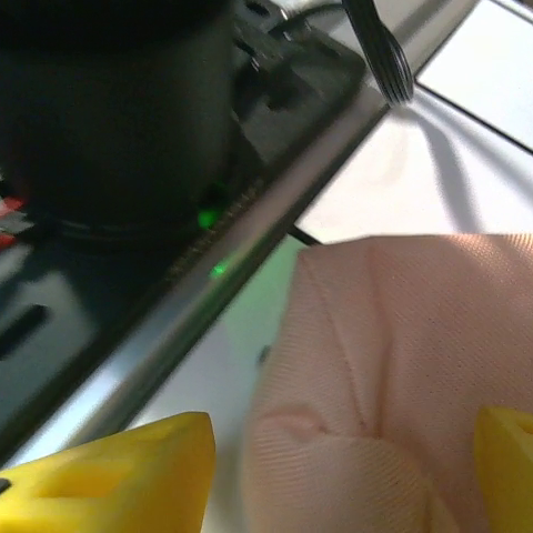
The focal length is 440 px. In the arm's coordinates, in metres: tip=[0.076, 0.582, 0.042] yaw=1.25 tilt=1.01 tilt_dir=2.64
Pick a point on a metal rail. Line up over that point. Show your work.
Metal rail: at (255, 250)
Where the gripper would land: (341, 433)
Offset right in the image ≈ -0.020 m
Offset up in the image ≈ 0.059 m
Image right, in the arm's axes = (cos(yaw), sin(yaw)) = (cos(1.25), sin(1.25)) = (0.315, 0.949)
Image up, in the arm's axes = (-sin(yaw), cos(yaw)) = (-0.949, 0.315)
Move = offset right × image right + offset up × image up = -0.020 × (0.315, 0.949) + 0.059 × (-0.949, 0.315) = (-0.062, 0.000) m
Goal = tip + move = (0.076, 0.582) + (-0.062, 0.000) = (0.014, 0.582) m
Length of the move = √((-0.062)² + 0.000²) = 0.062 m
Lined up before moving (within 0.02 m)? 0.062 ≥ 0.02, so no
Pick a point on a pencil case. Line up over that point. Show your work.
Pencil case: at (488, 334)
Where the gripper would land: (341, 433)
Offset right in the image ≈ 0.039 m
Offset up in the image ≈ 0.026 m
Image right, in the arm's axes = (cos(yaw), sin(yaw)) = (cos(1.25), sin(1.25)) = (0.315, 0.949)
Image up, in the arm's axes = (-sin(yaw), cos(yaw)) = (-0.949, 0.315)
Move = offset right × image right + offset up × image up = 0.039 × (0.315, 0.949) + 0.026 × (-0.949, 0.315) = (-0.012, 0.045) m
Goal = tip + move = (0.076, 0.582) + (-0.012, 0.045) = (0.064, 0.627) m
Length of the move = √((-0.012)² + 0.045²) = 0.047 m
Lined up before moving (within 0.02 m)? 0.047 ≥ 0.02, so no
